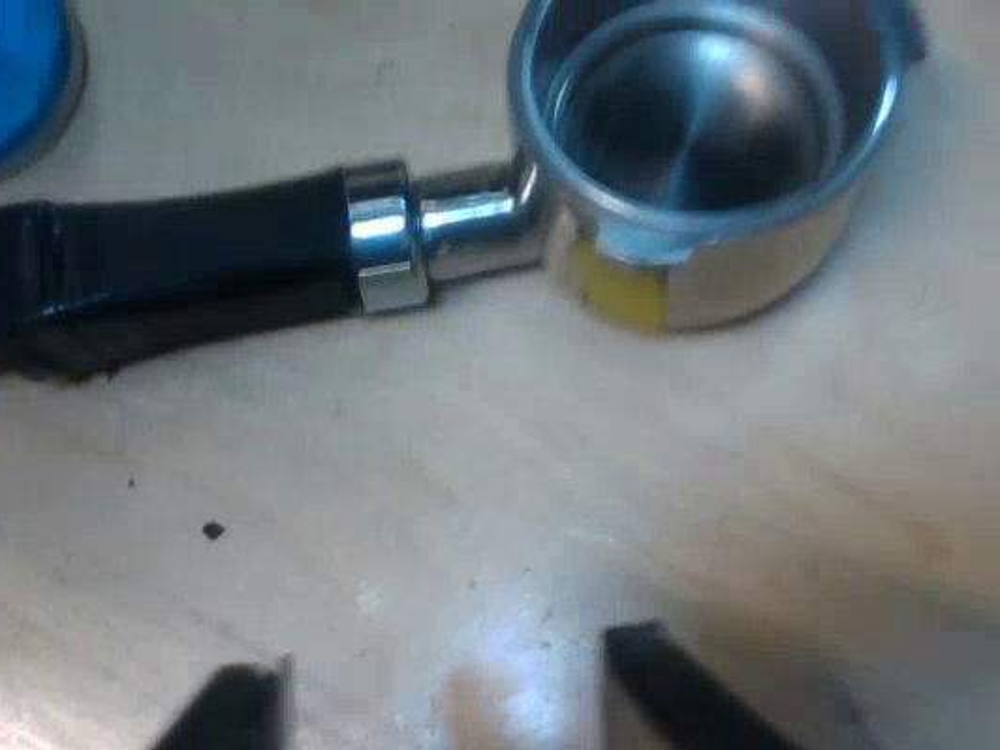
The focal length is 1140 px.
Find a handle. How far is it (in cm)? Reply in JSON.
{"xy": [83, 290], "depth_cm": 19.6}
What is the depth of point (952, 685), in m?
0.185
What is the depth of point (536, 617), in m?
0.198
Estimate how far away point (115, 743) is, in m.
0.209
